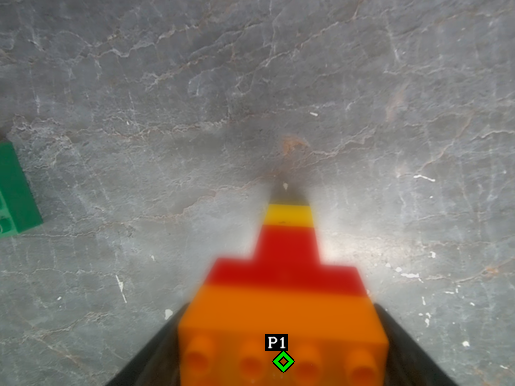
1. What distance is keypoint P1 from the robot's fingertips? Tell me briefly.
1.0 inches away.
